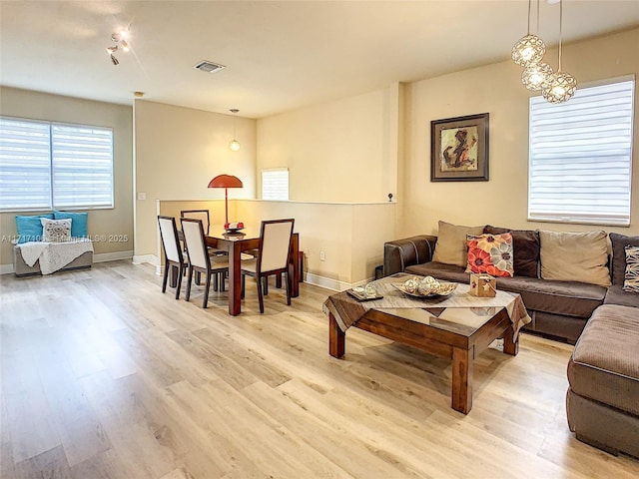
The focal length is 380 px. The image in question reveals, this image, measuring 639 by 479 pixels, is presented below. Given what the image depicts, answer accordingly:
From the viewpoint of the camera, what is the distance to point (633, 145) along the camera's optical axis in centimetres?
338

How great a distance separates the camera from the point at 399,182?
5055 mm

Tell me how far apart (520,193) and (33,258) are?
649 cm

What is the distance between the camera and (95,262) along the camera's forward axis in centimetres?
641

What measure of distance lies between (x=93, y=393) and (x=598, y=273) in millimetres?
3972

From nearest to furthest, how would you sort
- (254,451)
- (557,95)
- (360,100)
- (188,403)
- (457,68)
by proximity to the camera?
(254,451)
(188,403)
(557,95)
(457,68)
(360,100)

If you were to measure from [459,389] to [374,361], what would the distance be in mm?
747

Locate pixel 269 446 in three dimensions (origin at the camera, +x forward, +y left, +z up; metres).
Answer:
(1.85, 0.25, -1.02)

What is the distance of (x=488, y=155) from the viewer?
4.29m

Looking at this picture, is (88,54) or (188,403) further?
(88,54)

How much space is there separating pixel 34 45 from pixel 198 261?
268cm

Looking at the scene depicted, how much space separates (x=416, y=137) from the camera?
4.95 m

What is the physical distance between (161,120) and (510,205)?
5.39 m

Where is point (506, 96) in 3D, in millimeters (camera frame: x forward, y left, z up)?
(4098, -2036, 1558)

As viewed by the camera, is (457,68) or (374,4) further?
(457,68)

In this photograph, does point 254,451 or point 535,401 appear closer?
point 254,451

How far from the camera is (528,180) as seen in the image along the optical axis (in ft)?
13.2

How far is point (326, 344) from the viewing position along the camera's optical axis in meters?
3.07

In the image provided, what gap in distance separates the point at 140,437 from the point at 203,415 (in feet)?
1.06

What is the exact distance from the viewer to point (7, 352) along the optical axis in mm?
2904

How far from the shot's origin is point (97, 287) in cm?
484

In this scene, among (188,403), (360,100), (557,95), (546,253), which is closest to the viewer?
(188,403)

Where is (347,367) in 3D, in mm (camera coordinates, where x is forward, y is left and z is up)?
(2674, -202, -911)
